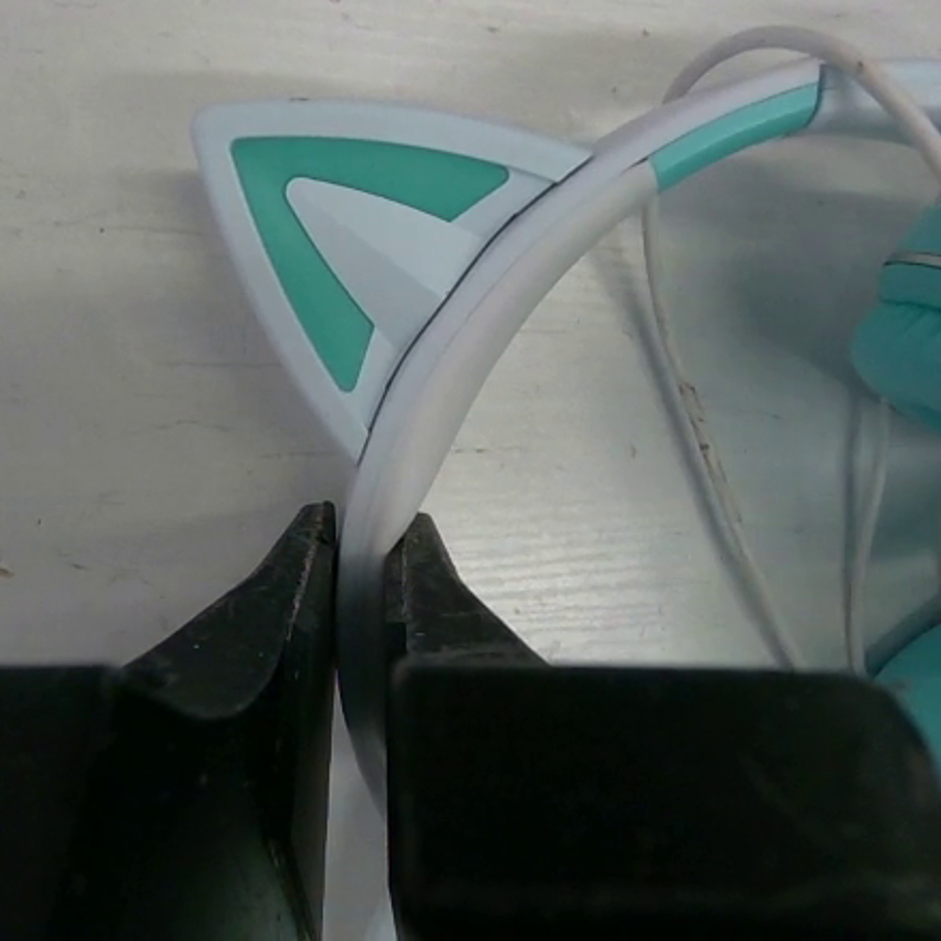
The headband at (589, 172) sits 0.111 metres from the camera.
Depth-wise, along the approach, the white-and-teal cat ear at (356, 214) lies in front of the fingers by 0.015 metres.
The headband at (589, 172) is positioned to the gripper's right.
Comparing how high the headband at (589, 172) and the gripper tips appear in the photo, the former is higher.
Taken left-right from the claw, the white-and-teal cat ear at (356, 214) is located 0.001 metres to the left.
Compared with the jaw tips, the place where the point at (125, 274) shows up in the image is higher.
